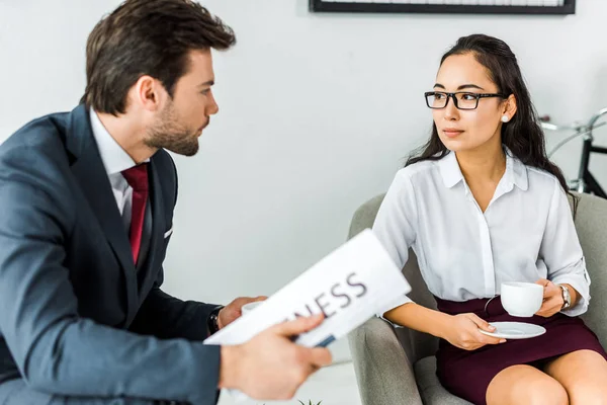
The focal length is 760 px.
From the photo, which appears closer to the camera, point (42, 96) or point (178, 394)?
point (178, 394)

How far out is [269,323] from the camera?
131 centimetres

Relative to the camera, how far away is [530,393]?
1713mm

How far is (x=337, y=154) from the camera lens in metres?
2.61

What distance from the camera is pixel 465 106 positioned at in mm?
1984

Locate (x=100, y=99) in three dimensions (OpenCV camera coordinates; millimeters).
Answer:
(-388, -196, 1463)

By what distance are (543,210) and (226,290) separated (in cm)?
105

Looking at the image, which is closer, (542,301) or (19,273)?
(19,273)

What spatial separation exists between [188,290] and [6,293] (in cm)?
124

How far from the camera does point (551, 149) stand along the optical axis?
2967 mm

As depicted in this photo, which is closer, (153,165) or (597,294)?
(153,165)

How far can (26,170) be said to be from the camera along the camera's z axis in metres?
1.33

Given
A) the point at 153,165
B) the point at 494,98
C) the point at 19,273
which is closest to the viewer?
the point at 19,273

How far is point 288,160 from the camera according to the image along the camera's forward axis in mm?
2545

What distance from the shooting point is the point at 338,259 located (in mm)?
1250

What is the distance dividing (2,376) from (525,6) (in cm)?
217

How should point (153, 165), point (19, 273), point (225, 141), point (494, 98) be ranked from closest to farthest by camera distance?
point (19, 273), point (153, 165), point (494, 98), point (225, 141)

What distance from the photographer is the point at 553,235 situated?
2098 mm

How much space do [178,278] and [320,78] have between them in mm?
801

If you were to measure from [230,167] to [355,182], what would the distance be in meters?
0.47

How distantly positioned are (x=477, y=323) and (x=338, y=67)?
109cm

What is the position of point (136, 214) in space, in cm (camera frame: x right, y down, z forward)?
(-35, 2, 158)

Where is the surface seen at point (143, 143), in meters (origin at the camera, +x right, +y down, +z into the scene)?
(-0.32, -0.12, 1.53)
